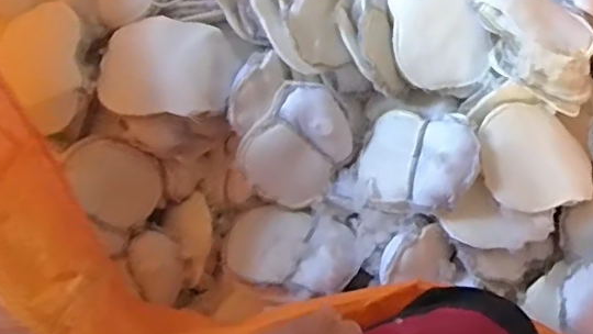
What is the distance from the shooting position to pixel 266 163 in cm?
87.0

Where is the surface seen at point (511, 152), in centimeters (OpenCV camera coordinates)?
(28.4, -1.9, 79.2)

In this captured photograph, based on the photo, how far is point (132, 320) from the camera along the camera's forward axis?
732 mm

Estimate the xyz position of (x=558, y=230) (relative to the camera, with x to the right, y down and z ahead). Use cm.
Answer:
(36.7, 8.9, 84.0)

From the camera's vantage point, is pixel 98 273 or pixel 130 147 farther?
pixel 130 147

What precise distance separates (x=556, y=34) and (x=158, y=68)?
0.538 metres

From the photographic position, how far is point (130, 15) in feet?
2.934

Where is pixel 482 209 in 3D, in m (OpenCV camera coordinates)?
(0.243, 0.054, 0.792)

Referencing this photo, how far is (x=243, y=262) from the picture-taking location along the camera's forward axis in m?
0.848

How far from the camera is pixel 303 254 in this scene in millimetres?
856

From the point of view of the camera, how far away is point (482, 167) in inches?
30.96

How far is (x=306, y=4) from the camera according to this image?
0.828 metres

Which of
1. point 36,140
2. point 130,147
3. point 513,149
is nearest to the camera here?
point 36,140

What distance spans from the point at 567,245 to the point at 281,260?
0.388 m

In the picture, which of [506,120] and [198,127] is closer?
[506,120]

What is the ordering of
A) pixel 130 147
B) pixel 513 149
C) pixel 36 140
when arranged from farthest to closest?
pixel 130 147 → pixel 513 149 → pixel 36 140

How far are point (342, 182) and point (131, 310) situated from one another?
1.036ft

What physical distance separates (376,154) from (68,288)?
395 mm

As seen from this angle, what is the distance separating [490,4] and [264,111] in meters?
0.339

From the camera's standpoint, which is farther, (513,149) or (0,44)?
(0,44)

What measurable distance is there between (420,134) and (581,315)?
11.91 inches

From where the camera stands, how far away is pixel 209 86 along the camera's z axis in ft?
2.828

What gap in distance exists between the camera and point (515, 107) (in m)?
0.804
